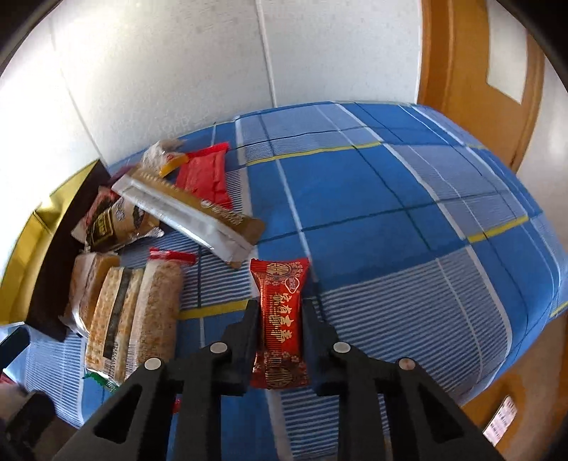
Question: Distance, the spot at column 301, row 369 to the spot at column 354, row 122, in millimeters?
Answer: About 313mm, straight-line.

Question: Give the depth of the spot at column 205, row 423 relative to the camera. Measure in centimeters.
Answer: 4.2cm, roughly.

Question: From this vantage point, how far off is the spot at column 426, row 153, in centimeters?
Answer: I'd estimate 21.2cm.

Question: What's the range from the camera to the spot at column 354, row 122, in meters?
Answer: The spot at column 354, row 122 sits about 0.268m away.

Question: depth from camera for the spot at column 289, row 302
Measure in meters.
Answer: Its depth is about 0.114m.

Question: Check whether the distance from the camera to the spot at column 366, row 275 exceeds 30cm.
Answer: No

